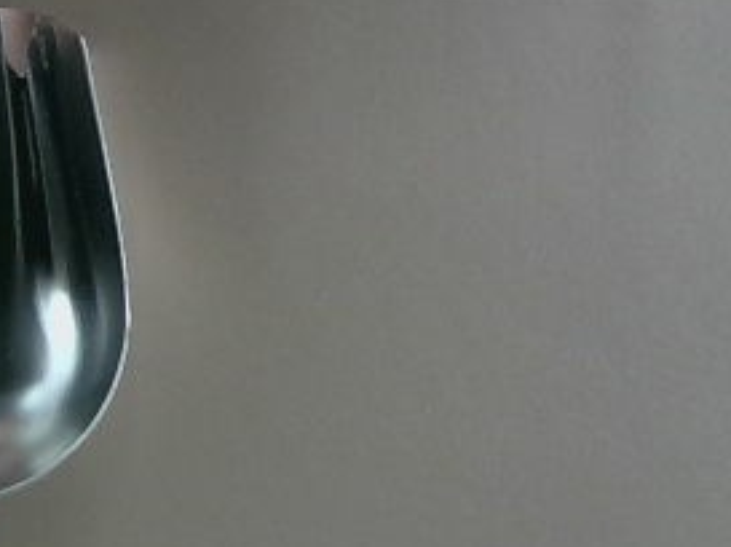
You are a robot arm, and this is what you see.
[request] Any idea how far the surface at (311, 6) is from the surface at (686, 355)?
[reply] distance from the surface at (311, 6) to the surface at (686, 355) is roughly 16.4 cm
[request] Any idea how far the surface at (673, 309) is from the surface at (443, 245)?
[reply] distance from the surface at (673, 309) to the surface at (443, 245) is roughly 7.7 cm
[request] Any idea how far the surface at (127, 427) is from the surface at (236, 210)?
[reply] distance from the surface at (127, 427) to the surface at (236, 210) is roughly 7.6 cm
